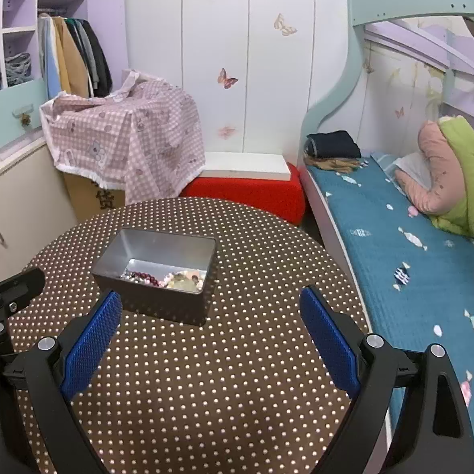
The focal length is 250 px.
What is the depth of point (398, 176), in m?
1.169
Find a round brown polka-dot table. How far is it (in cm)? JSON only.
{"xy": [213, 382], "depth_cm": 23.9}
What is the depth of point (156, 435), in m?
0.186
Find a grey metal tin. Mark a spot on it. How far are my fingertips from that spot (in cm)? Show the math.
Where the fingertips would meet: pixel (210, 295), depth ~ 12.9 cm
Grey metal tin: pixel (107, 257), depth ~ 32.3 cm
Forward = object depth - fingertip depth = 32.3 - 12.9 = 19.4 cm
Right of the fingertips ~ -14.0 cm
Down from the fingertips ~ 0.6 cm
Total distance = sqrt(forward**2 + right**2 + down**2) = sqrt(19.4**2 + (-14.0)**2 + 0.6**2) = 23.9 cm
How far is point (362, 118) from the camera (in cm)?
134.9
